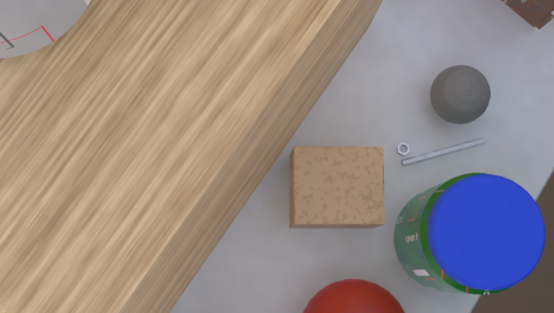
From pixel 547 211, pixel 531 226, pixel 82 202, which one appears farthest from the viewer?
pixel 547 211

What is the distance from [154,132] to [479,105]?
0.368m

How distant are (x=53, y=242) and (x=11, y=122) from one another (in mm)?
49

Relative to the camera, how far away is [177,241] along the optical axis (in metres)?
0.310

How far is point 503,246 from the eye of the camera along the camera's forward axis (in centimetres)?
49.9

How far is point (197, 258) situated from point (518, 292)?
2.096ft

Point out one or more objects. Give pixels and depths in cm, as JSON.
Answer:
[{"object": "ball", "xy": [460, 94], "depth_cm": 58.6}, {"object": "box", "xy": [336, 187], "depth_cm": 56.4}, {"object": "jar", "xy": [470, 235], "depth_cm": 49.9}]

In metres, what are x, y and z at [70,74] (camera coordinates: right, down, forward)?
(-0.080, -0.032, 0.289)

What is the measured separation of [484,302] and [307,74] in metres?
0.828

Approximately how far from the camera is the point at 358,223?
0.561 m

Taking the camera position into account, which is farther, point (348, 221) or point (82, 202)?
point (348, 221)

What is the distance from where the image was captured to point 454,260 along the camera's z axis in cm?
49.6

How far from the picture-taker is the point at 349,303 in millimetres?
533

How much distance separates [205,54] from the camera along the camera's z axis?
293 millimetres

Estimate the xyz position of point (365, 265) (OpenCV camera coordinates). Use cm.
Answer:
(7.2, 8.9, 60.8)

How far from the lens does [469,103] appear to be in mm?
586

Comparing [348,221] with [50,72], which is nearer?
[50,72]

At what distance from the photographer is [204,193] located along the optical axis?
28.9 centimetres
